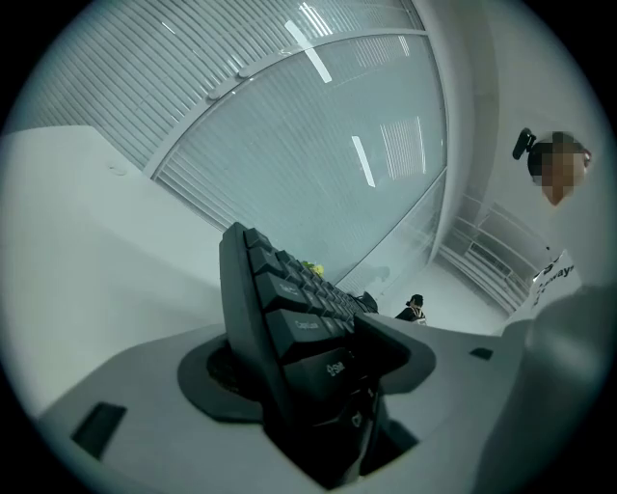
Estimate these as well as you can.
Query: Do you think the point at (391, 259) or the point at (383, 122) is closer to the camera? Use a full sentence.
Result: Of the point at (391, 259) and the point at (383, 122), the lower depth value goes to the point at (383, 122).
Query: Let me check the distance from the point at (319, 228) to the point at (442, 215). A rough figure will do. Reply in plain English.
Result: Straight-line distance, the point at (319, 228) to the point at (442, 215): 161 centimetres.
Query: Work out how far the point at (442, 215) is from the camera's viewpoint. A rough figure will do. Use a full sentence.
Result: The point at (442, 215) is at a depth of 130 centimetres.
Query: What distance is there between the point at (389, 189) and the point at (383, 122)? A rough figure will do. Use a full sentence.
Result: The point at (389, 189) and the point at (383, 122) sit about 37 centimetres from each other.
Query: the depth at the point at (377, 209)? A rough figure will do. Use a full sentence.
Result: Relative to the camera, the point at (377, 209) sits at a depth of 80 centimetres.
